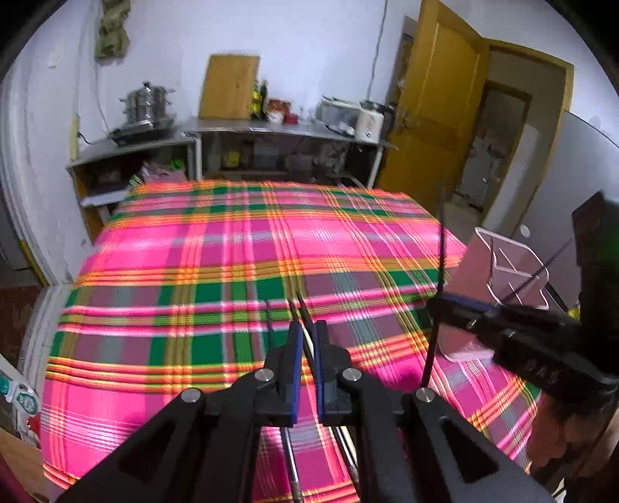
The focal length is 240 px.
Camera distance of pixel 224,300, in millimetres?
Around 265 mm
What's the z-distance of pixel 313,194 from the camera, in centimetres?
Around 51.6 cm
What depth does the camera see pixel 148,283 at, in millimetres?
Around 259 mm
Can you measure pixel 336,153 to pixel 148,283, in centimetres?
Around 150.6 cm
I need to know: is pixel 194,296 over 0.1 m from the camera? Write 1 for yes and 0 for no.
1
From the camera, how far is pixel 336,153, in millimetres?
Around 1478 mm
